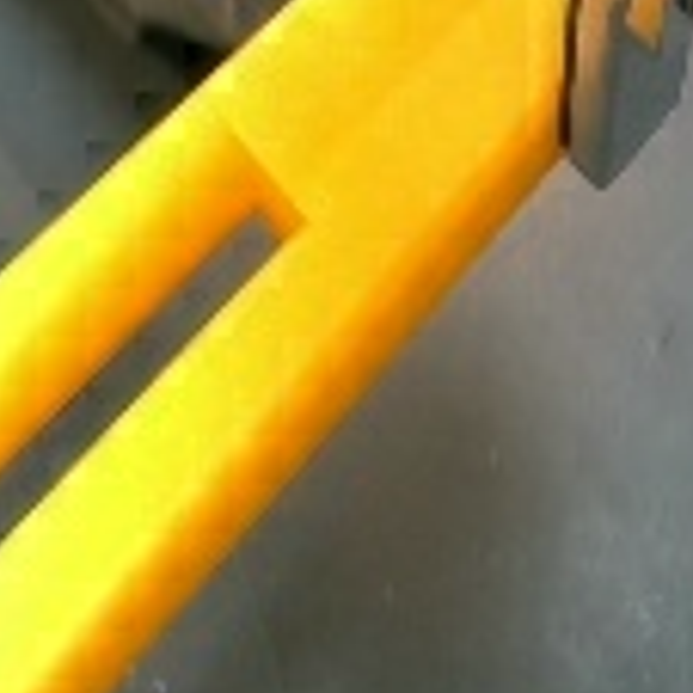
Operator: Looking at this photo, is the point at (33, 573) or the point at (95, 383) farther from where the picture was taken?
Robot: The point at (95, 383)
Operator: Looking at this photo, is the point at (266, 597) or the point at (413, 107) farther from where the picture was taken?
Robot: The point at (266, 597)
Operator: Looking at this photo, is the point at (671, 407) or the point at (229, 426) farther from where the picture was taken?
Robot: The point at (671, 407)
Operator: Give the depth of the point at (187, 622) relative to the camera. A rough figure will do.
Robot: 0.21 m
